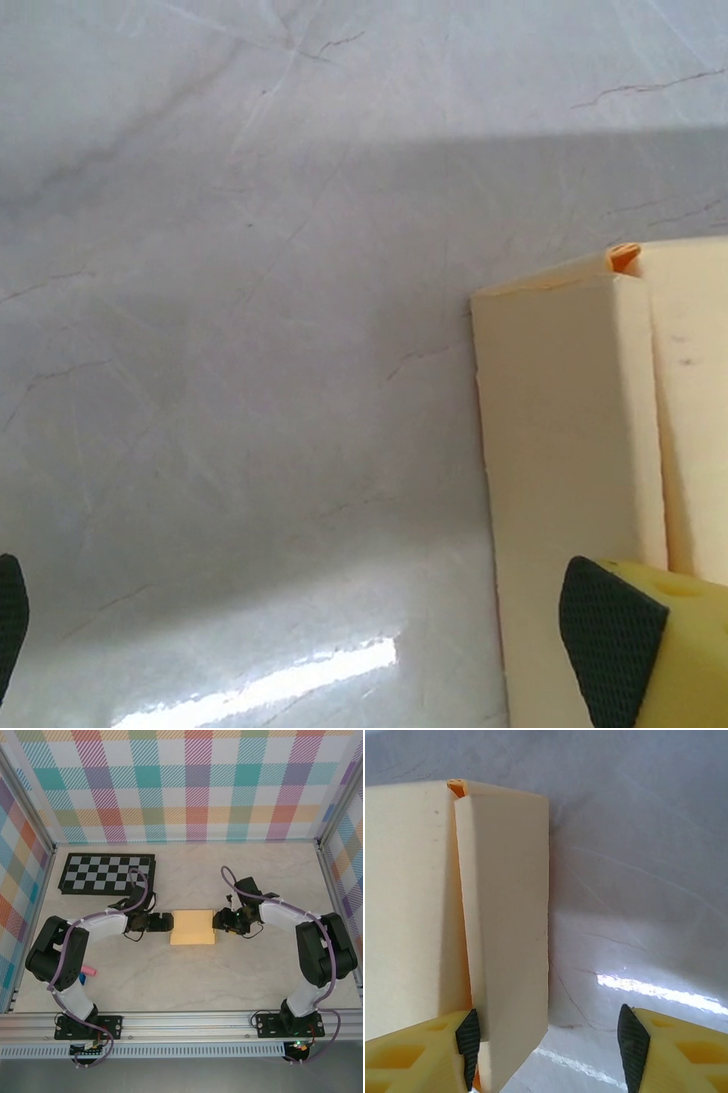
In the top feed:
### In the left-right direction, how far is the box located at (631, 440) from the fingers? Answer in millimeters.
50 right

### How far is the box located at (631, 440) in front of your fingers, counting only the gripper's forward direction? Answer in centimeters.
0.6

